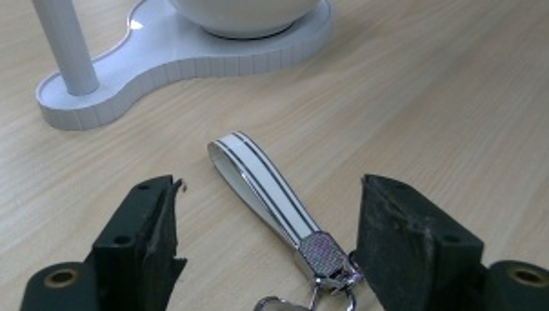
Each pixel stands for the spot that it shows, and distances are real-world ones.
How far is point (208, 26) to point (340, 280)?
Approximately 20.3 cm.
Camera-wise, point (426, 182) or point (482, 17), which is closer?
Point (426, 182) is closest.
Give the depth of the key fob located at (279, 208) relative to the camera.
That's 17.3 cm.
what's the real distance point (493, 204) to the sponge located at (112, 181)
The camera can't see the sponge from here.
